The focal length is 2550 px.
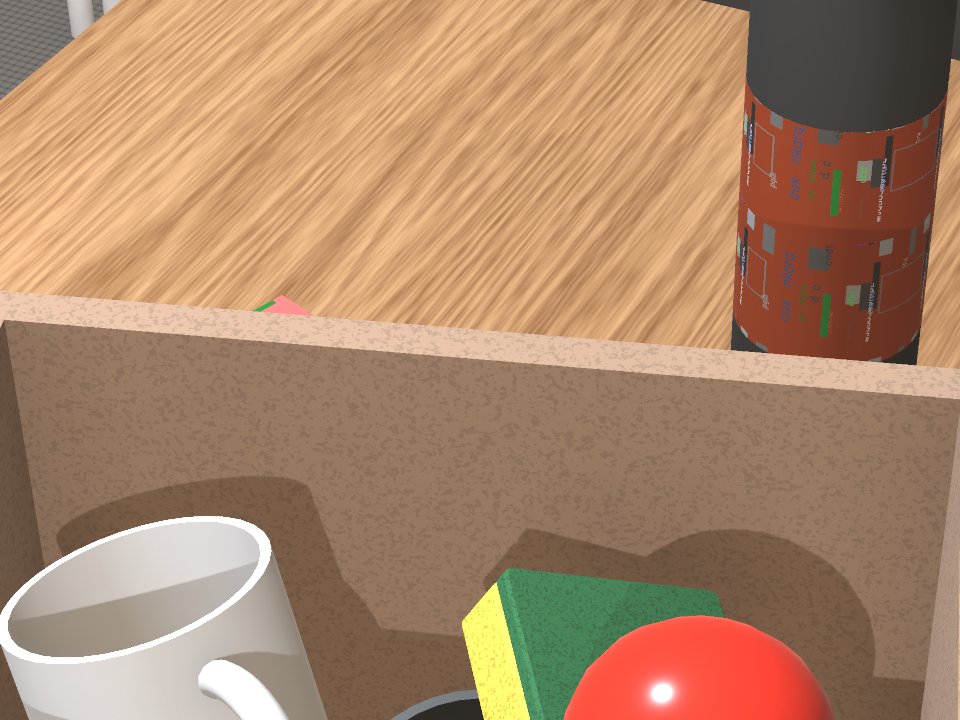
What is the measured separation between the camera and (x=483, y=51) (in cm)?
127.5

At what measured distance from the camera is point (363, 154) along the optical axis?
1.203 meters

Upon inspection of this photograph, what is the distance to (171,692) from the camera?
648 mm

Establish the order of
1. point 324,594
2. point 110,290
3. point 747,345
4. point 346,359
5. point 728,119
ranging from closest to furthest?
point 346,359 < point 324,594 < point 747,345 < point 110,290 < point 728,119

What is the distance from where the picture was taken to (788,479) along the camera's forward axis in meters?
0.728

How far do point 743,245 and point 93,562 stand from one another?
0.376 meters

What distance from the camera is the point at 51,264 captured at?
3.731ft

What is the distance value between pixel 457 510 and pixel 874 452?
0.125 metres

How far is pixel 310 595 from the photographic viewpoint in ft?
2.579

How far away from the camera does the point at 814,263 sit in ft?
3.202

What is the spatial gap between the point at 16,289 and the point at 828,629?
0.488 meters

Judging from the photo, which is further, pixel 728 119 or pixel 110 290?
pixel 728 119

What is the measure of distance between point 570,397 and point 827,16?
25.5 centimetres

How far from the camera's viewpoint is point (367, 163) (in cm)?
119.7

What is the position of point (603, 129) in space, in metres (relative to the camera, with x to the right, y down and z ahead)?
(0.059, -0.110, 1.217)

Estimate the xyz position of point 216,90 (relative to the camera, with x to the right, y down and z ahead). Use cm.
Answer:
(-12.9, -13.2, 125.0)

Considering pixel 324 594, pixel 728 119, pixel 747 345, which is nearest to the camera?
pixel 324 594

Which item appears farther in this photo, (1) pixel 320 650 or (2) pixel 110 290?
(2) pixel 110 290

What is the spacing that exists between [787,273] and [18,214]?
1.244ft

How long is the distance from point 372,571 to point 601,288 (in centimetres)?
36.4

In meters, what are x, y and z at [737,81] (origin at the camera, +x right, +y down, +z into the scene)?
(0.126, -0.136, 1.249)

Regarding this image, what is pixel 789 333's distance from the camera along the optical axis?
100.1 centimetres

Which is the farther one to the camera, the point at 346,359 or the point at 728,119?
the point at 728,119
